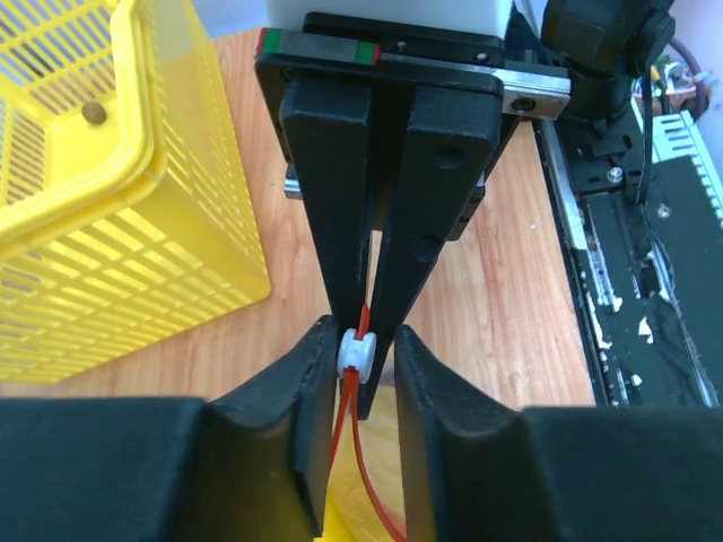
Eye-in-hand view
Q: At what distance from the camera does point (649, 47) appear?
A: 12.3 in
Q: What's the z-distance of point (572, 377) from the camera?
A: 13.7 in
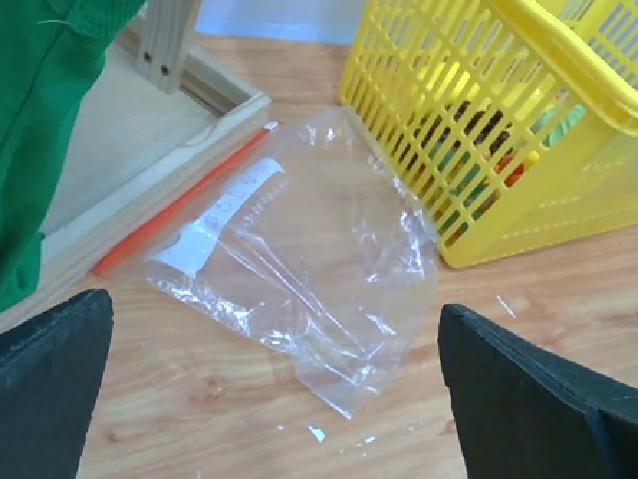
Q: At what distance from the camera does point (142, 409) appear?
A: 14.5 in
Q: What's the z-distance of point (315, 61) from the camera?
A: 27.7 in
